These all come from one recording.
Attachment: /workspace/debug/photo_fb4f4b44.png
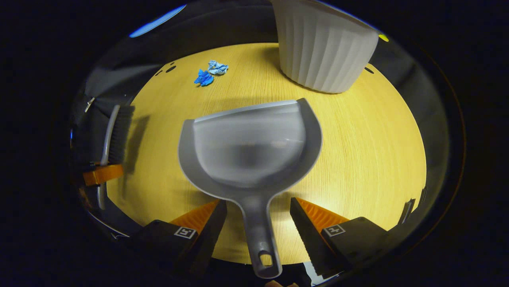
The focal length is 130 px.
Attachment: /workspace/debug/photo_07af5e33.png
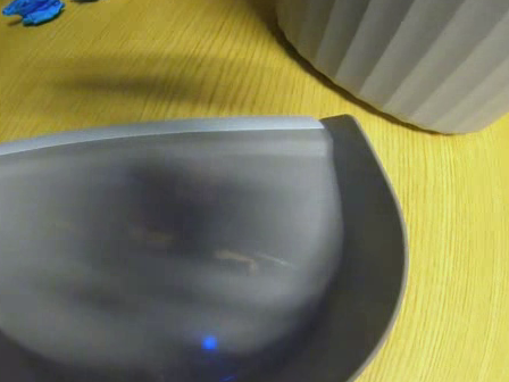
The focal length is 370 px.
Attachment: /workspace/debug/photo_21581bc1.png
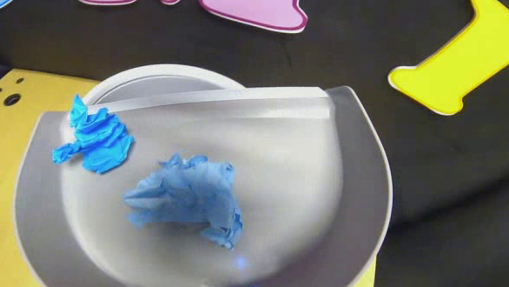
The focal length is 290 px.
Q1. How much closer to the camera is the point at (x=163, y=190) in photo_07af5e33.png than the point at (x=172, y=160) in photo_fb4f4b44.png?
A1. 29 mm

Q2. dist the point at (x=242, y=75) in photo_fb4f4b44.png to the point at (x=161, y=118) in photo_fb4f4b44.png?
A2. 216 mm

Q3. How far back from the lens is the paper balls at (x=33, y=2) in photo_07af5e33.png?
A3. 198 mm

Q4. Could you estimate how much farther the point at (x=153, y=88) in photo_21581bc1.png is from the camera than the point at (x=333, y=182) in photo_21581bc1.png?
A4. 121 mm

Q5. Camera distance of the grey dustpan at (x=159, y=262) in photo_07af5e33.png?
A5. 140 mm

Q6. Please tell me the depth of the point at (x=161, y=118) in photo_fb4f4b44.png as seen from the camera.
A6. 224 mm

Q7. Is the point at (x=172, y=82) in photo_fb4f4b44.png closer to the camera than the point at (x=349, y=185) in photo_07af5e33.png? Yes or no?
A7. no

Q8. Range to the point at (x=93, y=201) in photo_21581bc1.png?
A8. 130 mm

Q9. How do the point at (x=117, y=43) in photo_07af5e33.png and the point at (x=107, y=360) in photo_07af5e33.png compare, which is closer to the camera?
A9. the point at (x=107, y=360) in photo_07af5e33.png

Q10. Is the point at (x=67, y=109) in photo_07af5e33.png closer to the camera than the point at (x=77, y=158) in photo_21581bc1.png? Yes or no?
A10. no

